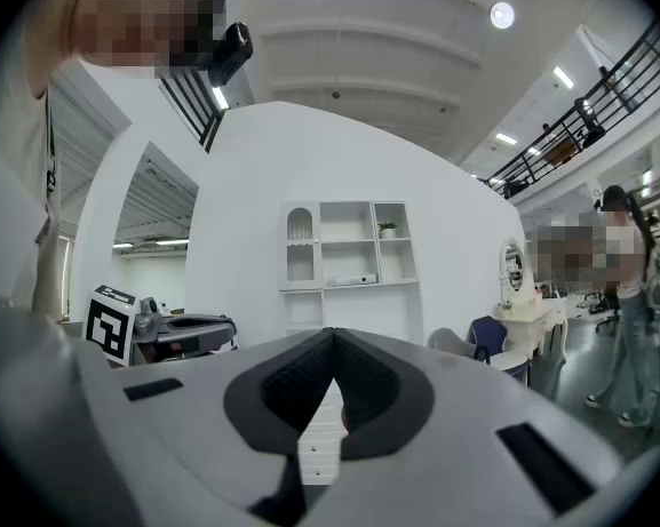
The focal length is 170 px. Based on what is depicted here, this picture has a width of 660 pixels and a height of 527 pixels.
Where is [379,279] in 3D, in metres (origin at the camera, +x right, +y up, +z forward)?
(0.345, -0.115, 1.185)

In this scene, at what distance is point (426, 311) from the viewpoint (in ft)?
4.569

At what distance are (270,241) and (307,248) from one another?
44.7 cm

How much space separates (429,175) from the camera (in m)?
1.614

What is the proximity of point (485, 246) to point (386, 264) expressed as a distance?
123.3 centimetres

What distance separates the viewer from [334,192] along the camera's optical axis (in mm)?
1553

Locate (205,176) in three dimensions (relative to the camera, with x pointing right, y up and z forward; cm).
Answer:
(-145.5, 97.5, 159.8)

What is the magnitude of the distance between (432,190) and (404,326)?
1417 millimetres

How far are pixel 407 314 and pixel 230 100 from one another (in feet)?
19.906

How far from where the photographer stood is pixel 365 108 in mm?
3919

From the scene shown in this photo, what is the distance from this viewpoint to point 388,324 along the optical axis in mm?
1378

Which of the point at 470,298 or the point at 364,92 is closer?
the point at 470,298

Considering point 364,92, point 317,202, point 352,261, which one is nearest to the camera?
point 317,202

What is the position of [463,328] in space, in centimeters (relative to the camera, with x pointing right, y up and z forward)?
(127.4, -65.3, 137.0)

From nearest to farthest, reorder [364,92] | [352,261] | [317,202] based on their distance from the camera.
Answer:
[317,202] < [352,261] < [364,92]

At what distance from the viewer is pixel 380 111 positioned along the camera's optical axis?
4000mm

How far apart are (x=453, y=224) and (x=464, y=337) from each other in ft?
3.741

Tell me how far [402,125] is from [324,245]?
5832 mm

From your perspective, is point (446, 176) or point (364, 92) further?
point (364, 92)

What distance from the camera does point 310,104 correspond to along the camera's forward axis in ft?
12.441

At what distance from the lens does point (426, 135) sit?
4.559m

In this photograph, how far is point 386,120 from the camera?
425.7 cm

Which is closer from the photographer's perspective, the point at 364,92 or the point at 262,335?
the point at 262,335
